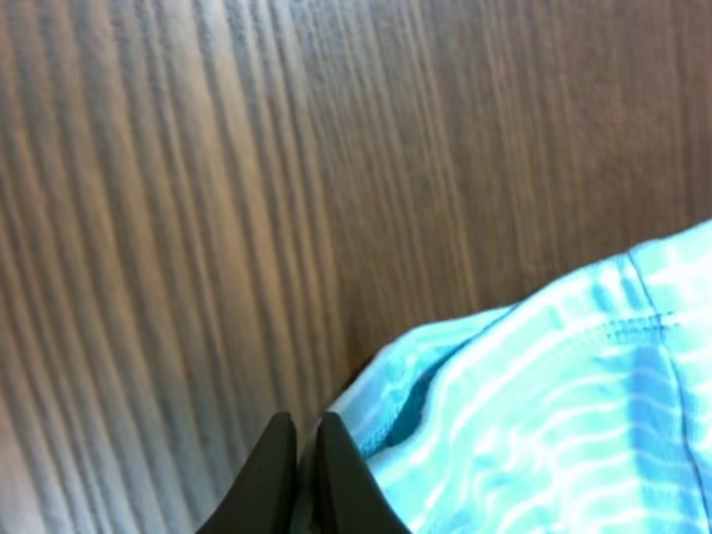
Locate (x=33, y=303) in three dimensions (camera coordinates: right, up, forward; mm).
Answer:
(-84, -9, 117)

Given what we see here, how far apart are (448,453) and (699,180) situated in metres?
0.106

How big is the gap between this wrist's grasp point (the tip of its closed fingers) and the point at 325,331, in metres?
0.042

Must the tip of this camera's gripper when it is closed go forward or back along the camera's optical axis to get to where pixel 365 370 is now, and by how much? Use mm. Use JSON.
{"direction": "forward", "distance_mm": 31}

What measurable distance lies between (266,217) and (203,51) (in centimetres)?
4.3

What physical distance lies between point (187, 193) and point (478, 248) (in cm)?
8.0

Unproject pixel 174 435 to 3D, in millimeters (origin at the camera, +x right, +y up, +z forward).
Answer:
(-51, -47, 131)

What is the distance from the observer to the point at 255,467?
7.0 cm

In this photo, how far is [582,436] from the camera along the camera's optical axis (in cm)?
14.0

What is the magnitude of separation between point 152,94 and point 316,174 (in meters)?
0.045

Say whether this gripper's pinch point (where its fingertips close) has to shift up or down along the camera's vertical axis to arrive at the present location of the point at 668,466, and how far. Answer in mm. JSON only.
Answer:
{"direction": "down", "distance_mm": 24}

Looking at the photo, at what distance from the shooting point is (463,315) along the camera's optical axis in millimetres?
140

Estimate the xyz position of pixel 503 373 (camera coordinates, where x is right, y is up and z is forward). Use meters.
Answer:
(0.038, -0.028, 0.129)

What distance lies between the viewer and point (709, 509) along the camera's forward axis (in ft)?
0.489

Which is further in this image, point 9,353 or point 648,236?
point 648,236

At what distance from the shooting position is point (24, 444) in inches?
4.86

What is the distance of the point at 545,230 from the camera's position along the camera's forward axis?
0.459 feet

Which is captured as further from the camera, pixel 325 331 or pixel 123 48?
pixel 325 331

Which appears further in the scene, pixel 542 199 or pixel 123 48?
pixel 542 199

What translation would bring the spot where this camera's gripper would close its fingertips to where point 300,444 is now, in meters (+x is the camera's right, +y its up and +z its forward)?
(-0.006, -0.017, 0.043)

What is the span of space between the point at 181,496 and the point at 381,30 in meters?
0.139

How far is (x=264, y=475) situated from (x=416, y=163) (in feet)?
0.292

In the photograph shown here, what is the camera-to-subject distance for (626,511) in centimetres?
14.8

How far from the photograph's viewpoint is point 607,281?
135 millimetres

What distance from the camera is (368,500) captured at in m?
0.062
